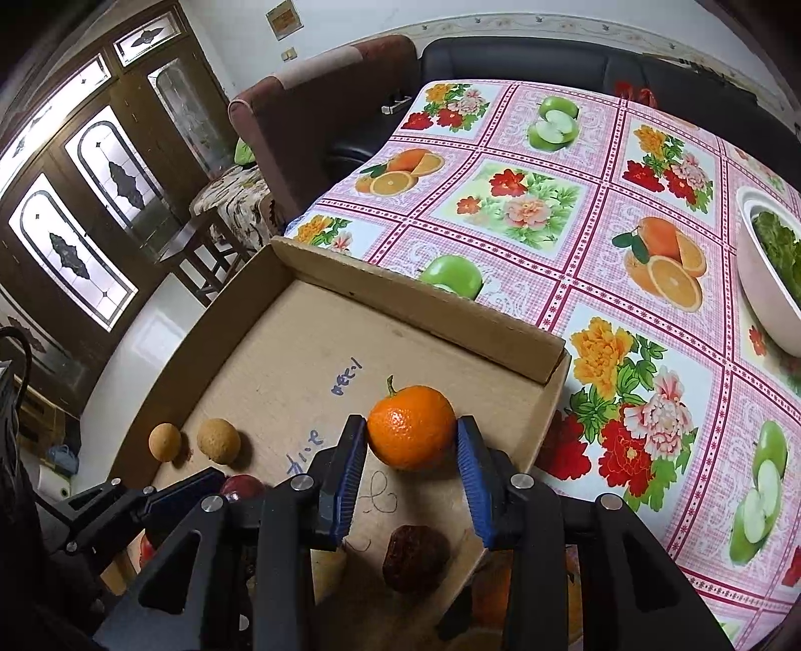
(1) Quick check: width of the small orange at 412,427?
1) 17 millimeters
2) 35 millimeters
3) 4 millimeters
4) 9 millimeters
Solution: 2
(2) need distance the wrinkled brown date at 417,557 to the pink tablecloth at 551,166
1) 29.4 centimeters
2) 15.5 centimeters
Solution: 1
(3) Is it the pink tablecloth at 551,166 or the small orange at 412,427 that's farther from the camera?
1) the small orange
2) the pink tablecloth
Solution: 2
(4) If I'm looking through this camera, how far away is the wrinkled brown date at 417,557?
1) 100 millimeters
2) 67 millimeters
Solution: 1
